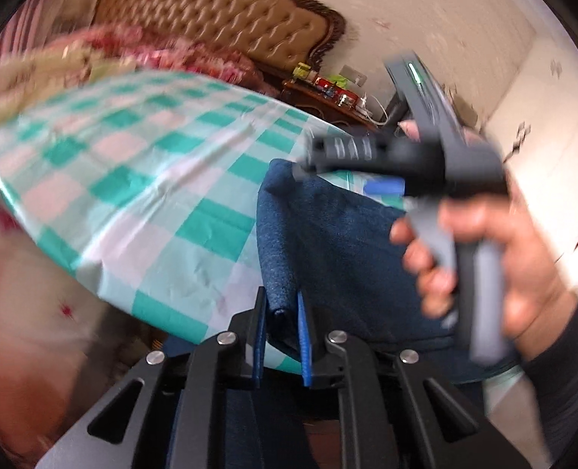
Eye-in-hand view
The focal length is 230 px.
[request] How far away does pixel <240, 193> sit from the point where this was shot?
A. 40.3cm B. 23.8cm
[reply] B. 23.8cm
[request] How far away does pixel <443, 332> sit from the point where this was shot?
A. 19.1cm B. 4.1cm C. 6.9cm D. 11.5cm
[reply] A. 19.1cm
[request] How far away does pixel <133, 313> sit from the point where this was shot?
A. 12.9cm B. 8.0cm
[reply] A. 12.9cm
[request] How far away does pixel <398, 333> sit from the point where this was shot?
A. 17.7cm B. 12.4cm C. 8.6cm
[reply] A. 17.7cm
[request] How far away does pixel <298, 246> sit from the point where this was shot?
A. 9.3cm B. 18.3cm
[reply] B. 18.3cm
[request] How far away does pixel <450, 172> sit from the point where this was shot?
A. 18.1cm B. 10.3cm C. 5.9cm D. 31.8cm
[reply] B. 10.3cm
